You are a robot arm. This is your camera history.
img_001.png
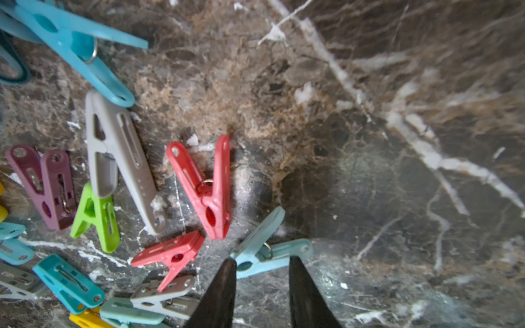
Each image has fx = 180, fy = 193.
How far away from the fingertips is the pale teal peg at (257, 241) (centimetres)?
1.2 centimetres
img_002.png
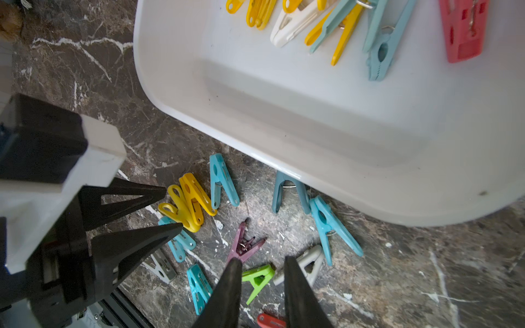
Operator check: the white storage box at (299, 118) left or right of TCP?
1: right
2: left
1
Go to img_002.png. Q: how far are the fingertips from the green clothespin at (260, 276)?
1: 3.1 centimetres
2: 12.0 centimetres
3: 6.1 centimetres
2
